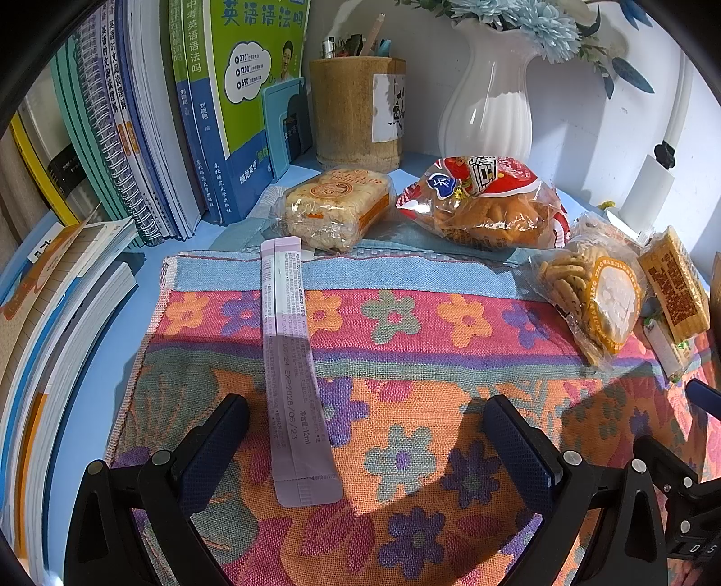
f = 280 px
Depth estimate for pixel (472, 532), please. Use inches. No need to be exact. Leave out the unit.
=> 3
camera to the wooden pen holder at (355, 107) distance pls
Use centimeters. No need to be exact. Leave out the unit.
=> 19
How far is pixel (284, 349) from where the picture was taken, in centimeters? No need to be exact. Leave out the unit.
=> 12
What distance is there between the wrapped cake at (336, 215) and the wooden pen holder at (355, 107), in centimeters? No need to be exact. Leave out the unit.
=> 13
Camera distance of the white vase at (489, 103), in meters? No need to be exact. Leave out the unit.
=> 0.15
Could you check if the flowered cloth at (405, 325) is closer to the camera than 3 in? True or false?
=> False
